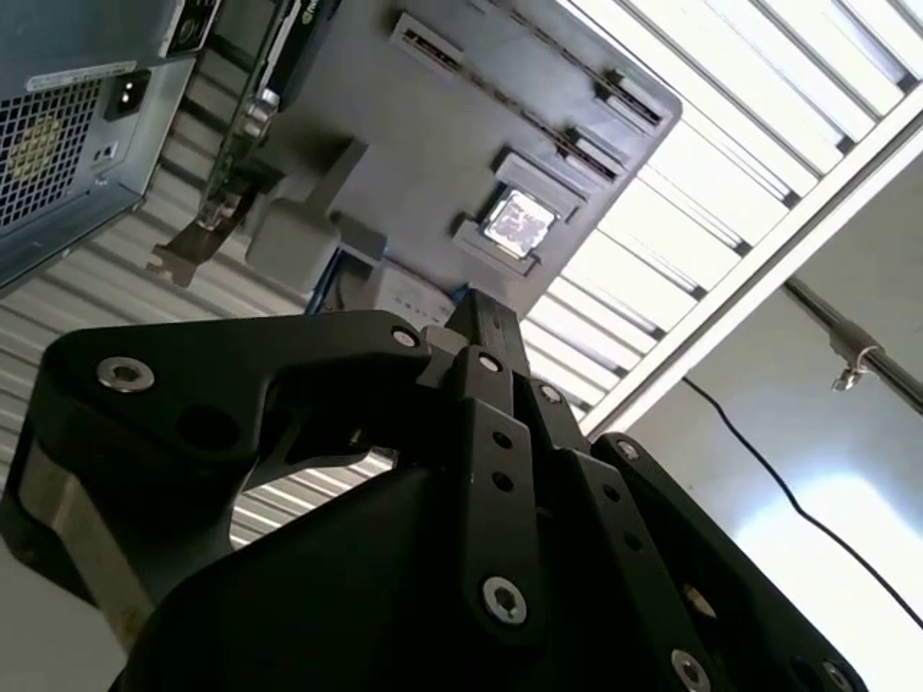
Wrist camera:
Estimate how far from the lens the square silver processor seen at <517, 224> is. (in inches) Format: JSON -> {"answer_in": 13.4}
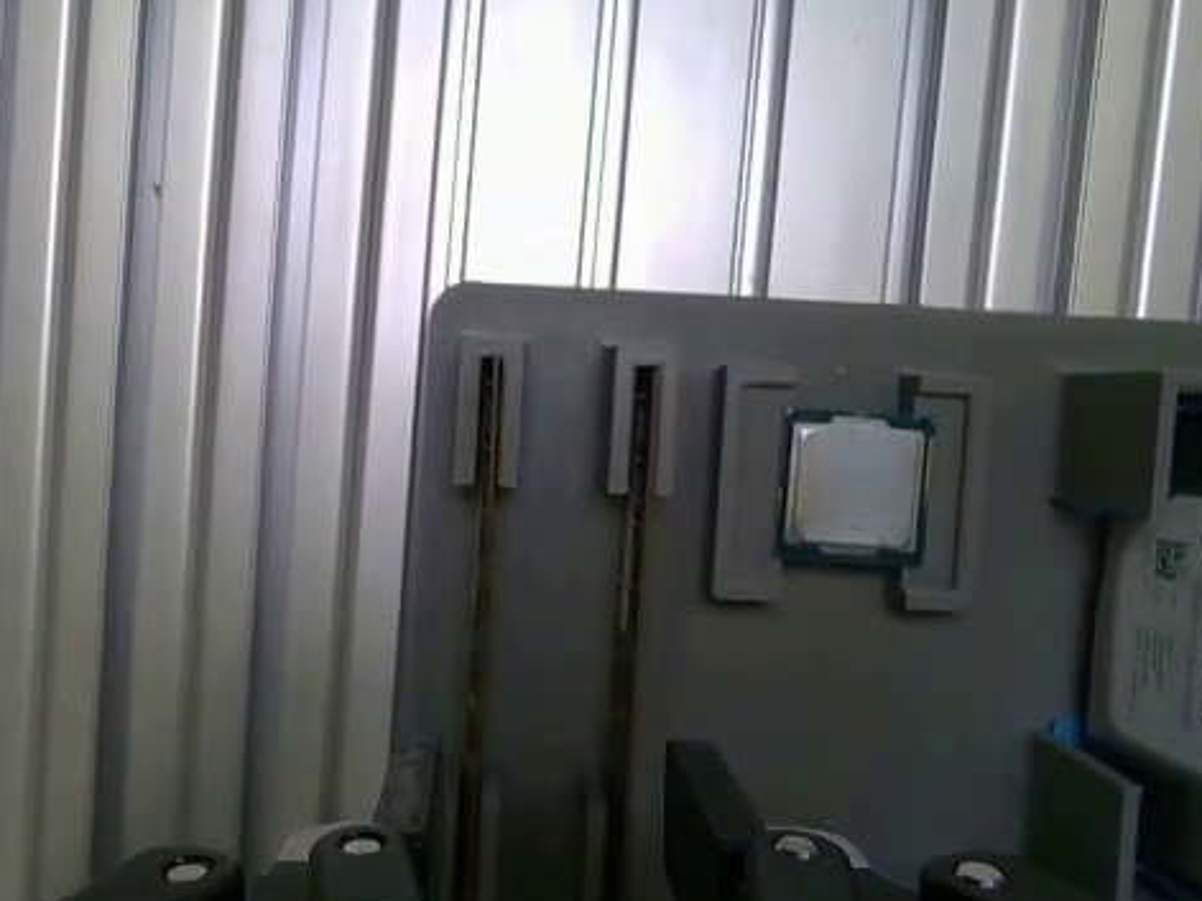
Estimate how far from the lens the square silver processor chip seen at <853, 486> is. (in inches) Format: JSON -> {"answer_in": 9.5}
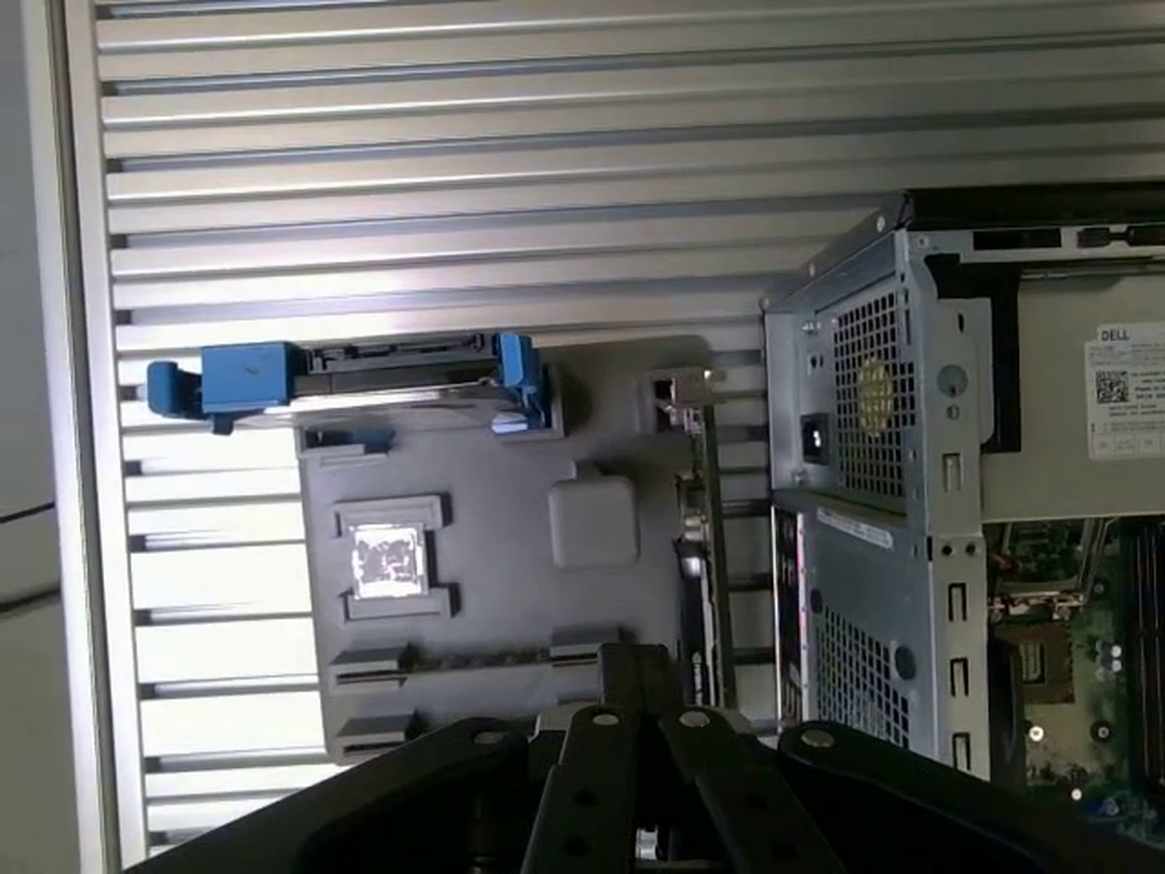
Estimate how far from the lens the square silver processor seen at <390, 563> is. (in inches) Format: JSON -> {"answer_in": 14.1}
